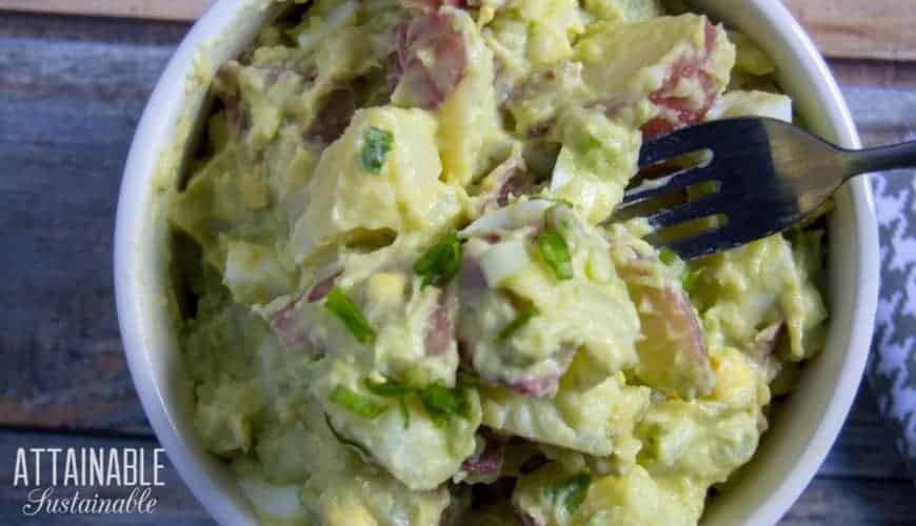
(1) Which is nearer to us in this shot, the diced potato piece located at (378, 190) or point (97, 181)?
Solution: Going with the diced potato piece located at (378, 190).
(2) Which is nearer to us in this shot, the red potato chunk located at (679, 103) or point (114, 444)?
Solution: Going with the red potato chunk located at (679, 103).
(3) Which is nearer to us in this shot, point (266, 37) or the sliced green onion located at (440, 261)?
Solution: Going with the sliced green onion located at (440, 261).
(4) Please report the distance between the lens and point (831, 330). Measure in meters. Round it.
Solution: That's 0.35 m.
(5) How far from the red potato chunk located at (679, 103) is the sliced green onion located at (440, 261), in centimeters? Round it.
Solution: roughly 7 cm
